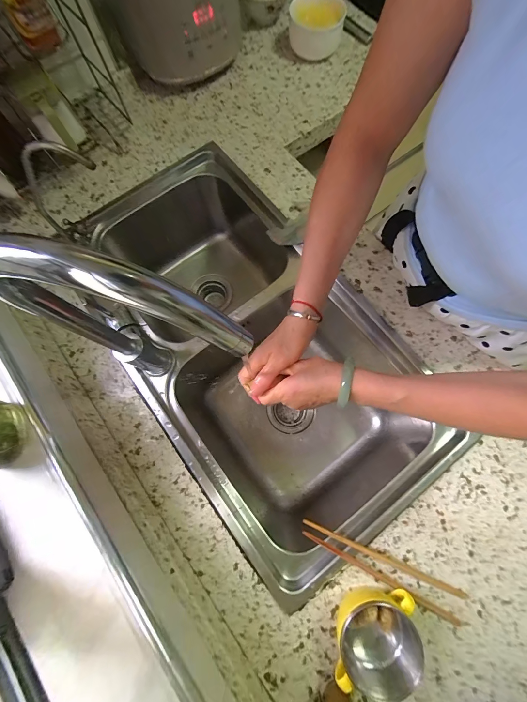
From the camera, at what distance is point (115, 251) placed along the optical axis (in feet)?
2.014

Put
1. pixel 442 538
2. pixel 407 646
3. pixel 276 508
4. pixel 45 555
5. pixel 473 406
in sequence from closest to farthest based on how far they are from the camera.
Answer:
pixel 473 406, pixel 45 555, pixel 407 646, pixel 442 538, pixel 276 508

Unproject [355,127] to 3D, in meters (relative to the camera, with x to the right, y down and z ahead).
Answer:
(0.094, -0.230, 0.292)

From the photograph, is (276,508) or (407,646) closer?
(407,646)

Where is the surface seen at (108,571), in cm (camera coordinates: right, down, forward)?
(-17.6, 25.1, 32.3)

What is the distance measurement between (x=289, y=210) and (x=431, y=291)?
1.023 feet

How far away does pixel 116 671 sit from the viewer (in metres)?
0.293

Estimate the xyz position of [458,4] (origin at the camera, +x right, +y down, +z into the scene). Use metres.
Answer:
(0.136, -0.242, 0.199)

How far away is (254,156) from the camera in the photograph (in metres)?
0.595

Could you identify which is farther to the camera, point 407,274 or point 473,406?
point 407,274

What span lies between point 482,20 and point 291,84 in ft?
2.061

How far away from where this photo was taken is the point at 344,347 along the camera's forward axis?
2.027 feet

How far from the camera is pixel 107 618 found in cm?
30.9

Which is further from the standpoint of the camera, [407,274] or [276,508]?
[276,508]

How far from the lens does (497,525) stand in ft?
1.360

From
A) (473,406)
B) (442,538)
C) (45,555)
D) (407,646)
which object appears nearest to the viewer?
(473,406)

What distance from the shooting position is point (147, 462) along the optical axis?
445mm

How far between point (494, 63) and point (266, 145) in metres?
0.517

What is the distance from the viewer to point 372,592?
39.4 cm

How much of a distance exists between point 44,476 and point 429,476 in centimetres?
51.9

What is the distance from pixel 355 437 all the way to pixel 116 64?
95.1 centimetres

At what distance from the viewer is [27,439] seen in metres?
0.350

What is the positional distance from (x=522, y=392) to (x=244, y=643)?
18.15 inches
